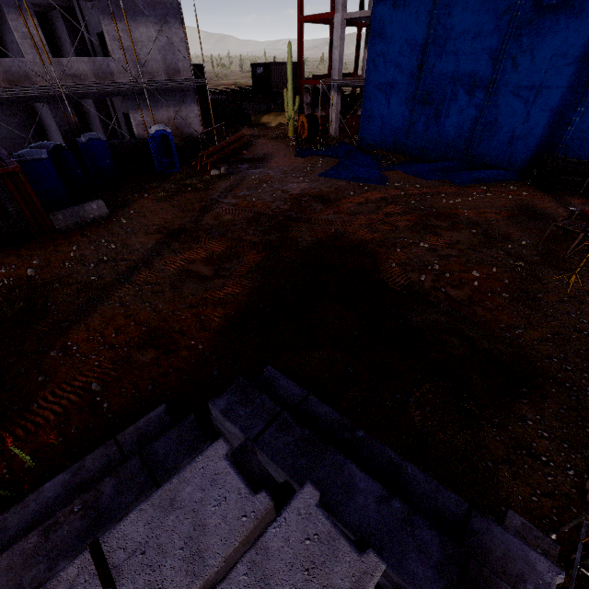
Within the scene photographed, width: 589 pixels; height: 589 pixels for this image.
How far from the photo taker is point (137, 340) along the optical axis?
705cm

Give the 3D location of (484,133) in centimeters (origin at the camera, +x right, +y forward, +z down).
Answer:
(1068, 1655, -902)

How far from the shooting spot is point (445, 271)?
909 centimetres

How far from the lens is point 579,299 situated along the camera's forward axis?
26.4ft

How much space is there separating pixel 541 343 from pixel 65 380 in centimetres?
1046

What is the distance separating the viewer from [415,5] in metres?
16.2

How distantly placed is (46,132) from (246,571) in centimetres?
2876

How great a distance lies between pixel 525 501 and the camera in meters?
4.39

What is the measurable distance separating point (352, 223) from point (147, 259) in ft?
25.6

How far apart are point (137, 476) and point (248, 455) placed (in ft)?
8.75

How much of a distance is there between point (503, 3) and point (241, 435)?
21.3 metres

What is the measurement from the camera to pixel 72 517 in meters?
3.67

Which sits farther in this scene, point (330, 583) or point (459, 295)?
point (459, 295)

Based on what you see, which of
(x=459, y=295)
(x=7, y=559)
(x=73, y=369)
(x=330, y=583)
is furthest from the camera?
(x=459, y=295)

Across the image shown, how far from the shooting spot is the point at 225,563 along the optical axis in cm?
168

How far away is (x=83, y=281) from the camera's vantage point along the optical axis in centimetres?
902

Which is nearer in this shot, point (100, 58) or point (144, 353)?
point (144, 353)

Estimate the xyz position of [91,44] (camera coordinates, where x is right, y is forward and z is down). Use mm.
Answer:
(-12522, 18172, -15418)

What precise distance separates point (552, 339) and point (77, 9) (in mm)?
27881

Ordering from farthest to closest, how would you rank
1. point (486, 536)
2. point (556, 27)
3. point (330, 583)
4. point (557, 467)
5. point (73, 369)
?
point (556, 27), point (73, 369), point (557, 467), point (486, 536), point (330, 583)

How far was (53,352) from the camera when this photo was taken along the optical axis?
22.1ft

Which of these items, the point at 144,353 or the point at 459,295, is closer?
the point at 144,353

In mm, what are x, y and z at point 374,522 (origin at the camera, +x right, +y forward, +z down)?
(802, 2967, 2295)
